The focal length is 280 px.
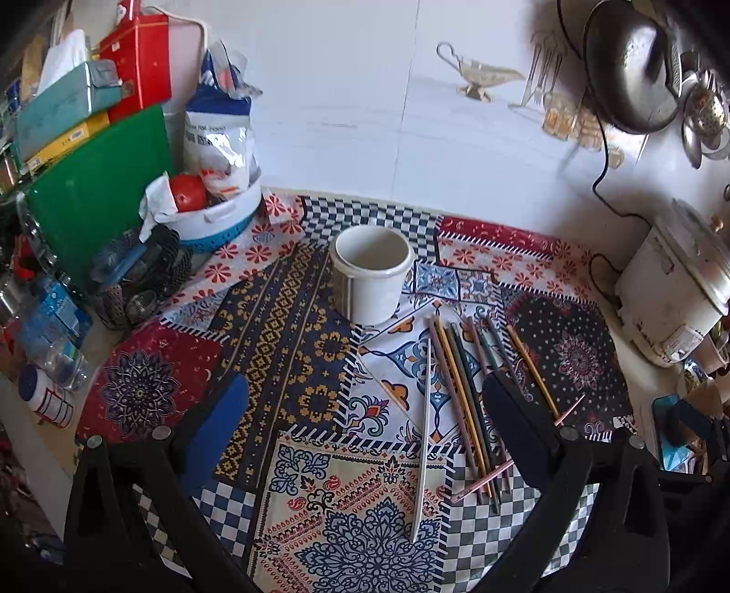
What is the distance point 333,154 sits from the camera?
0.43 meters

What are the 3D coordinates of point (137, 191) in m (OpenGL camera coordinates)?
(-0.373, 0.168, -0.324)

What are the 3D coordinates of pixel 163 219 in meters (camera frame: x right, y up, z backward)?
(-0.272, 0.100, -0.297)

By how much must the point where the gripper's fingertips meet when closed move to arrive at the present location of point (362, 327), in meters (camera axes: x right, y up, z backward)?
(-0.003, -0.007, -0.223)

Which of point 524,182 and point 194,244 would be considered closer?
point 194,244

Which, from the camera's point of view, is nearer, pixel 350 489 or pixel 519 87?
pixel 350 489

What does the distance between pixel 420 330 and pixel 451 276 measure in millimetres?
119

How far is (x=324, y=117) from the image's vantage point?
383 millimetres

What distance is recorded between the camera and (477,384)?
12.24 inches

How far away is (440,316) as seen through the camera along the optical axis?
1.229 ft

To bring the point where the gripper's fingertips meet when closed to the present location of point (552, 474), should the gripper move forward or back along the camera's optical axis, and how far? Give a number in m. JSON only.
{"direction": "back", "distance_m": 0.073}

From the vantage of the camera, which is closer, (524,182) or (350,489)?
(350,489)

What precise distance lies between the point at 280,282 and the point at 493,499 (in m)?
0.39

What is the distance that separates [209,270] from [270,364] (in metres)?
0.17

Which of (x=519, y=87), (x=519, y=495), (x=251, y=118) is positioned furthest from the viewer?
(x=251, y=118)

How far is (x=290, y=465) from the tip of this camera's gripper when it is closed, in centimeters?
18.7

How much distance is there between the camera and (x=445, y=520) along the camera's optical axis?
8.11 inches

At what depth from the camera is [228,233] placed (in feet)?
1.28

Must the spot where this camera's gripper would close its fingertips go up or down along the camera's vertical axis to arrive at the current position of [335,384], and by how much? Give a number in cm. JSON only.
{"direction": "down", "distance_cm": 6.6}

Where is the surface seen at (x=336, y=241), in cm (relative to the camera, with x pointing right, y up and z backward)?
(-3.4, 6.0, -31.5)

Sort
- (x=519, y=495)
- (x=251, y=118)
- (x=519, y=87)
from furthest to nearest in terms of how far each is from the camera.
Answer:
(x=251, y=118)
(x=519, y=87)
(x=519, y=495)

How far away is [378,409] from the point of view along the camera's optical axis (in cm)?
28.5

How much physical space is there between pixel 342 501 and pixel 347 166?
478 millimetres

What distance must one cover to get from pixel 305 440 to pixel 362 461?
62mm

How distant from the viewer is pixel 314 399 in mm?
285

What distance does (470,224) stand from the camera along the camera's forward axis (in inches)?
18.82

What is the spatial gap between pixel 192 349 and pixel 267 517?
220mm
